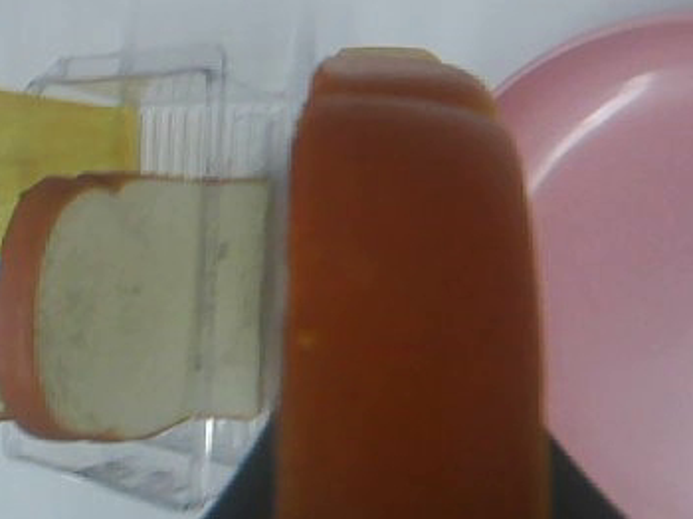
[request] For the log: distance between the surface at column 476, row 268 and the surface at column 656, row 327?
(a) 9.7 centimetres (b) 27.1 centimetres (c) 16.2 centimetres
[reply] b
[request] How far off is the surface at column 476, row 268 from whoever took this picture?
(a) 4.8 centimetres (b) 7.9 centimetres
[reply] b
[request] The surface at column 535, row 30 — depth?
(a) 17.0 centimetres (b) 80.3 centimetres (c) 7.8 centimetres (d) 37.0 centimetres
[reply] d
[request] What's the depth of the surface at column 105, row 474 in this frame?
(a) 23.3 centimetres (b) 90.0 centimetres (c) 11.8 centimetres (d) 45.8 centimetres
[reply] d
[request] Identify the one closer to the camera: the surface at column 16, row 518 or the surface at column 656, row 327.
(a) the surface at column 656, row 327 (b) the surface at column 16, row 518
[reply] a
